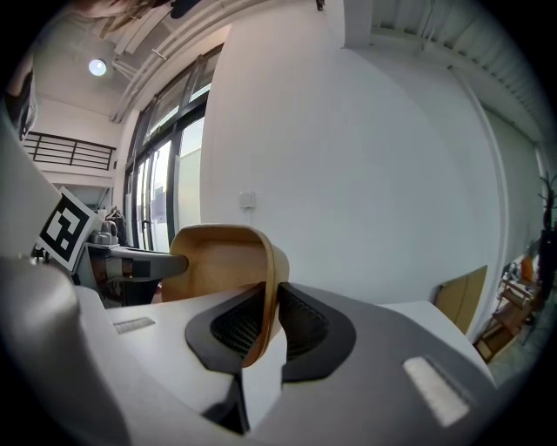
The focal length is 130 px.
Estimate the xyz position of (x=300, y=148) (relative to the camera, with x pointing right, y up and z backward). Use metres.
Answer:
(0.116, 0.359, -0.608)

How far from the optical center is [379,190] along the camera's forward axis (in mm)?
509

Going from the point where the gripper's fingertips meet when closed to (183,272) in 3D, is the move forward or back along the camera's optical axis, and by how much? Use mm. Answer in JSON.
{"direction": "forward", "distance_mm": 49}

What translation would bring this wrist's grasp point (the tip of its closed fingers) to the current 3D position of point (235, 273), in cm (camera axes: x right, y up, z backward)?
(-4.2, -1.0, -3.8)

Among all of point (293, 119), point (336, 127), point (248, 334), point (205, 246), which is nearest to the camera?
point (248, 334)

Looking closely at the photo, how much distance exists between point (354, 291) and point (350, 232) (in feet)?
0.97

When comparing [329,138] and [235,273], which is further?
[329,138]

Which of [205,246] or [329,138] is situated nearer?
[205,246]

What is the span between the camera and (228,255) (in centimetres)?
15.2

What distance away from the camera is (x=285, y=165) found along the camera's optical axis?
63.5cm

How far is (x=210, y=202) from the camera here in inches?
30.76

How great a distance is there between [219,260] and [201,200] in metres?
0.80

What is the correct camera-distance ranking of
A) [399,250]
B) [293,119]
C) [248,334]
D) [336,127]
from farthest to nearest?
1. [293,119]
2. [336,127]
3. [399,250]
4. [248,334]

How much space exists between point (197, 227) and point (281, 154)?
0.61 m

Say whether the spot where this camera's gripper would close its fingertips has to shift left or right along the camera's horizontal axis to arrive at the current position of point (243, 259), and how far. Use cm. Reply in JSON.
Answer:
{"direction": "left", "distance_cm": 3.2}

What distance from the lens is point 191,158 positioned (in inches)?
50.85

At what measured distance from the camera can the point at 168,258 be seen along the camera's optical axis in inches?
5.31

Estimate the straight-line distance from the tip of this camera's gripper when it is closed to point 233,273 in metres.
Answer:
0.06

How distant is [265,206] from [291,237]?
20.8 centimetres

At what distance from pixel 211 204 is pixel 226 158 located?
304 mm

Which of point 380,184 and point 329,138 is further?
point 329,138

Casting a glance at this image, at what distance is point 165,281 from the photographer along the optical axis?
0.15 metres

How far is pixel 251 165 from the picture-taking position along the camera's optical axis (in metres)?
0.69

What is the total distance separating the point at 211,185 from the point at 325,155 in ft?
2.27

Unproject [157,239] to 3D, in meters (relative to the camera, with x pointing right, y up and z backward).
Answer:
(-1.756, -0.278, -1.535)

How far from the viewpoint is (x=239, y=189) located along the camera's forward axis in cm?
71.9

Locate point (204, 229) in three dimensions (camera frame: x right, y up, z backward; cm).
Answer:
(-9.3, -1.2, -15.6)
